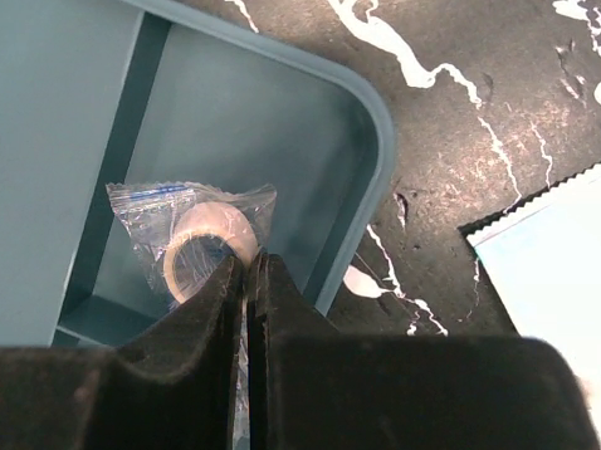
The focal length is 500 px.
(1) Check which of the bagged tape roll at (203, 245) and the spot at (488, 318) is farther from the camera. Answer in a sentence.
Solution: That's the spot at (488, 318).
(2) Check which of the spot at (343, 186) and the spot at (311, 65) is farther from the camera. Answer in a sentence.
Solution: That's the spot at (343, 186).
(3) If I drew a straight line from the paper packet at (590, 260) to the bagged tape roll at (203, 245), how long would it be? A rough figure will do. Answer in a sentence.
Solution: They're about 12 cm apart.
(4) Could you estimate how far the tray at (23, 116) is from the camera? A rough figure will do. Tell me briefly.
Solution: Around 16 cm.
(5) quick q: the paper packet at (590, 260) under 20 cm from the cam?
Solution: yes
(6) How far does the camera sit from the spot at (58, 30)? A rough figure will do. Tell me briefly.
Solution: About 15 cm.
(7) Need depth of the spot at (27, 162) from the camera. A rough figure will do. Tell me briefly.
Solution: Maybe 17 cm.
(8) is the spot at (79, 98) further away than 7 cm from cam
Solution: yes
